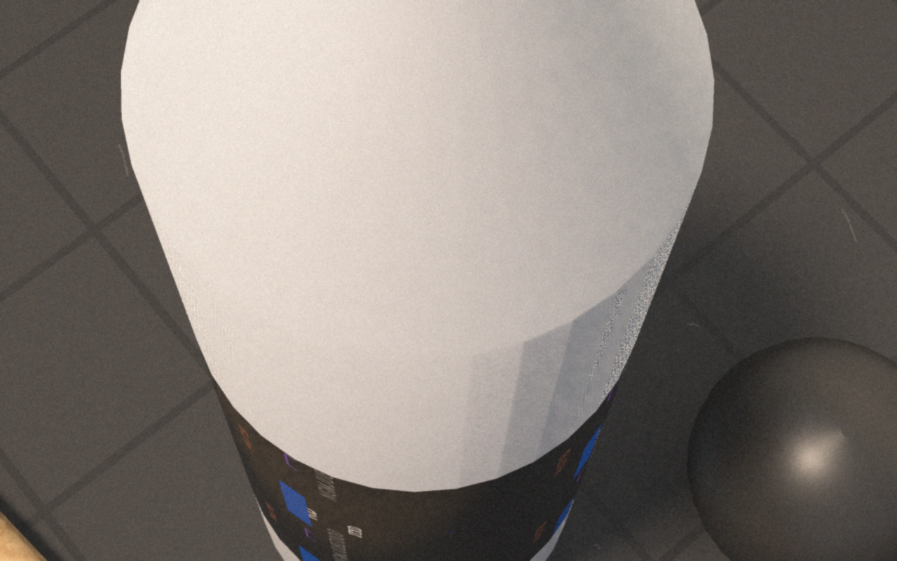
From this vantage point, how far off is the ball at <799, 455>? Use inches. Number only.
15.8
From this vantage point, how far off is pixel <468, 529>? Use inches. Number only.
13.3
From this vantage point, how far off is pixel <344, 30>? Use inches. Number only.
7.8
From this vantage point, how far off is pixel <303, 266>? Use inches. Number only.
8.8
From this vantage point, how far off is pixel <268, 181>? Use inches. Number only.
8.6
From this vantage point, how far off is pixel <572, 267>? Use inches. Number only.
9.0
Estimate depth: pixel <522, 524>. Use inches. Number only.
14.1
